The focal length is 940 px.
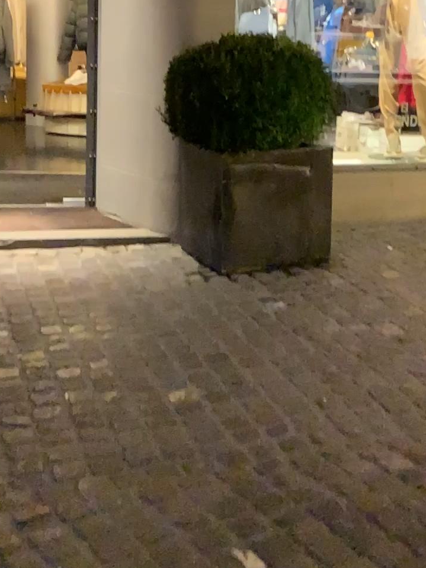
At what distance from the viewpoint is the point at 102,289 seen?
14.3 feet

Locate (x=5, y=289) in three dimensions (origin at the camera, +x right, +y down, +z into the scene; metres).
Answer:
(-0.93, 0.02, 4.30)

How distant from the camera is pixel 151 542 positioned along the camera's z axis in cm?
235

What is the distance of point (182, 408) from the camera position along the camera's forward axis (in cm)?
310

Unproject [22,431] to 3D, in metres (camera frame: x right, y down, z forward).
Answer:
(-0.57, 0.43, 2.92)

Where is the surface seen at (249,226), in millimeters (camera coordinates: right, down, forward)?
(171, -272, 4472)

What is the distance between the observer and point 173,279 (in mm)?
4519

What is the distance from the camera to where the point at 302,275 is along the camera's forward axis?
4.53 metres

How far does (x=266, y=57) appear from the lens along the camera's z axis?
4.29 meters

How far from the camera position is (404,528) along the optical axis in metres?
2.41

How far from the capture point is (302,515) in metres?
2.47

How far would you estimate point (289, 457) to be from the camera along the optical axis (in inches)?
109
